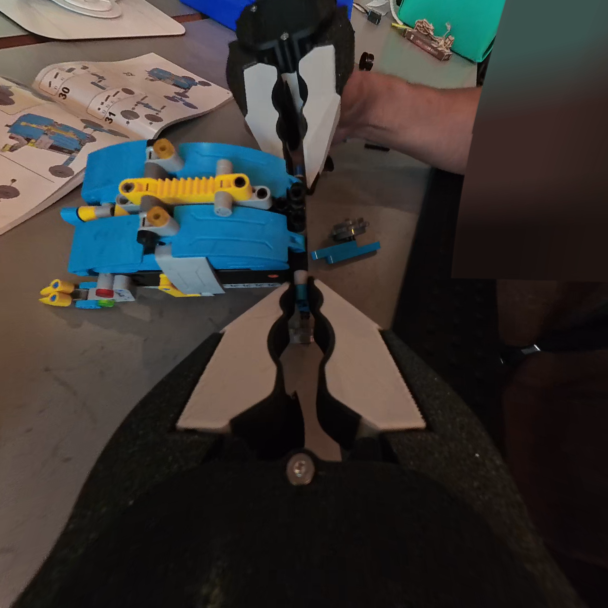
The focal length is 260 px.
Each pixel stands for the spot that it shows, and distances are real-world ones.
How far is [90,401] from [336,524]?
164 mm

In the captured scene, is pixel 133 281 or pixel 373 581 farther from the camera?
pixel 133 281

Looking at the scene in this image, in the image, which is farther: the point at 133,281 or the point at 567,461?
the point at 567,461

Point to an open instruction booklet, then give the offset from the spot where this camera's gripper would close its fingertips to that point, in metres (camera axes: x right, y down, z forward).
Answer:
(98, 98), offset (-0.208, -0.194, 0.106)

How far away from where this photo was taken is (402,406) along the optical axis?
2.68 inches

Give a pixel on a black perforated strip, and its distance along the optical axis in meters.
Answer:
(437,263), 0.274 meters

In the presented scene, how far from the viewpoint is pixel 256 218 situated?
11.6 cm

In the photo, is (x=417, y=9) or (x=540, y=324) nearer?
(x=540, y=324)

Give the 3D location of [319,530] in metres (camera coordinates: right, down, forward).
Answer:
(0.003, 0.039, 0.043)

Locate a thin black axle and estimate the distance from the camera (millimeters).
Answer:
(300,230), 128 millimeters

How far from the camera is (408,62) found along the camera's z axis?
760 millimetres

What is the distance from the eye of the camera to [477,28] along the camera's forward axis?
3.250 ft

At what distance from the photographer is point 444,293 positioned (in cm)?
25.0

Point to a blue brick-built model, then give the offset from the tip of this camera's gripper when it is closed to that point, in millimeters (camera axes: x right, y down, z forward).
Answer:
(210,237), offset (-40, -15, -42)

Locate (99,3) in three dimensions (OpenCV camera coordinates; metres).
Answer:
(-0.292, -0.428, 0.364)

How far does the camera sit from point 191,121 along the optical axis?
30.6 centimetres

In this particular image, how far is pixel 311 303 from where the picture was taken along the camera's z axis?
126 mm

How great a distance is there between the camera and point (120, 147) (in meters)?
0.12

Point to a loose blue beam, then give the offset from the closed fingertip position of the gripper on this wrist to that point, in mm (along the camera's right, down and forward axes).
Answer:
(345, 251), offset (41, -37, 101)

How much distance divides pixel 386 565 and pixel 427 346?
0.630 ft

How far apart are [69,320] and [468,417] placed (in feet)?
0.71

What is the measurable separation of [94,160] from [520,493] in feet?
1.24
